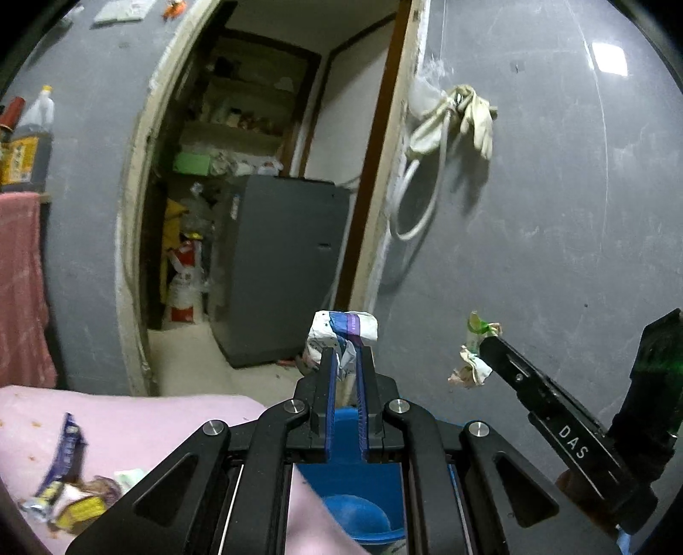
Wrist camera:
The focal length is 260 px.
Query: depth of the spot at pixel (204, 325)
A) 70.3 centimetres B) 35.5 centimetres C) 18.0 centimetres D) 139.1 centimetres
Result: D)
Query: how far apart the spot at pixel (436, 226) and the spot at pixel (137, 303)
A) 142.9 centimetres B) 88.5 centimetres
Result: B)
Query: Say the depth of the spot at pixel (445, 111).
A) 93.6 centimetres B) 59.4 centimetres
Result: B)
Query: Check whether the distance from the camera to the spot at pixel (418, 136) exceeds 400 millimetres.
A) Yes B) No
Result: A)
